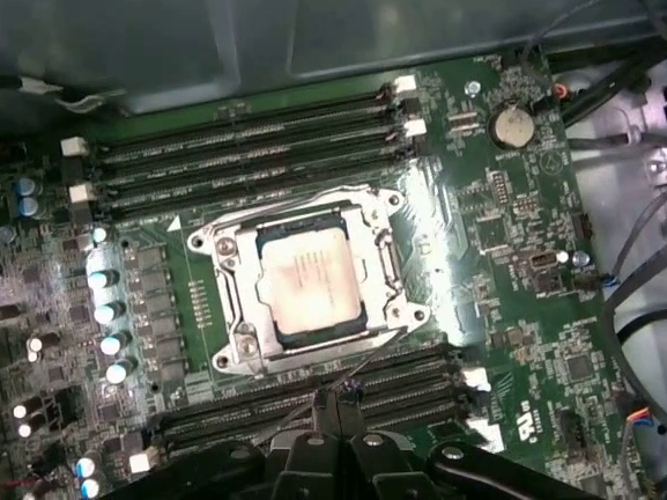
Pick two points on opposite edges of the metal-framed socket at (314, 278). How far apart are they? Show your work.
Real span ≈ 8.4 cm
Opposite edges: (221, 300), (396, 259)
Span in pixels = sqrt((396 - 221)^2 + (300 - 259)^2) = 180 px
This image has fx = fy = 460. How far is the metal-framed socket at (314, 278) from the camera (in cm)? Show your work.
Distance from the camera = focal length * real span / span in pixels = 460 * 8.4 / 180 = 21.5 cm
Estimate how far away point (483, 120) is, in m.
0.230
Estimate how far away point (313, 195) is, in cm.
21.4
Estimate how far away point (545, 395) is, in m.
0.225
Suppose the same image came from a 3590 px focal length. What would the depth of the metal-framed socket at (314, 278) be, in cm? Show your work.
Distance from the camera = focal length * real span / span in pixels = 3590 * 8.4 / 180 = 167.5 cm
